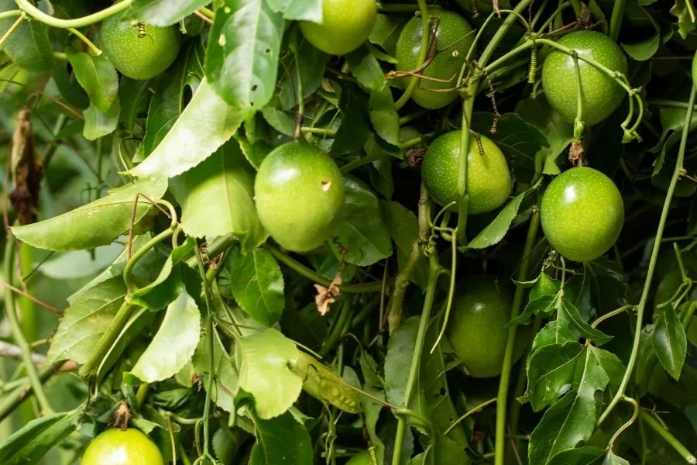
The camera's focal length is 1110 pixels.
What's the as-the-crow-flies distance from the green leaf at (93, 220) to the round green fruit at (299, 195)?
A: 201 millimeters
B: 691 millimeters
C: 109 millimeters
D: 373 millimeters
A
how far away is the round green fruit at (299, 195) from the camera in this shot
A: 1161 millimeters
B: 162 millimeters
C: 313 millimeters
D: 603 millimeters
D
How far does the green leaf at (93, 220) lie from the point of view of this shot?
A: 743 millimeters
B: 1408 millimeters
A
